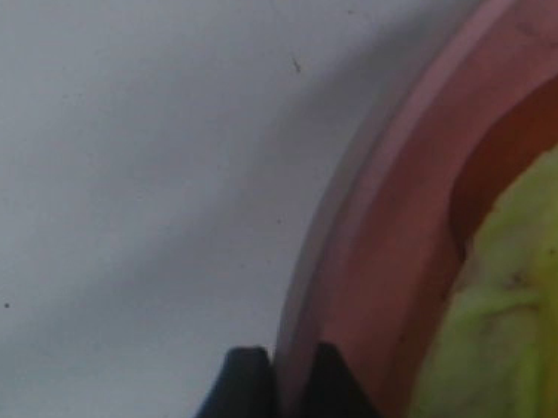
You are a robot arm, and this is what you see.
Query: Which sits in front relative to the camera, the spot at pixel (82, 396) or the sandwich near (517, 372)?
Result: The sandwich near (517, 372).
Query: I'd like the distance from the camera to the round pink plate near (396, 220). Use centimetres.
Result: 12.7 centimetres.
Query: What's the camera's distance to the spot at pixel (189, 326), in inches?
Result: 10.0 inches.
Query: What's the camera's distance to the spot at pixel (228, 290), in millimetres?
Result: 257 millimetres.
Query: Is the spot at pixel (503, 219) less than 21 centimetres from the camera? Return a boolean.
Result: True
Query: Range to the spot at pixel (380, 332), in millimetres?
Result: 130 millimetres.
